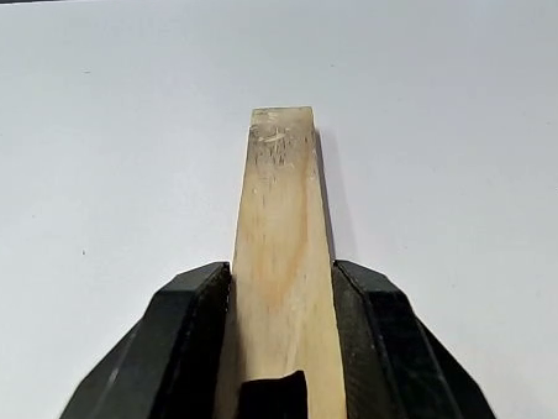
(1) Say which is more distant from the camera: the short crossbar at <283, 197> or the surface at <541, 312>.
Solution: short crossbar at <283, 197>
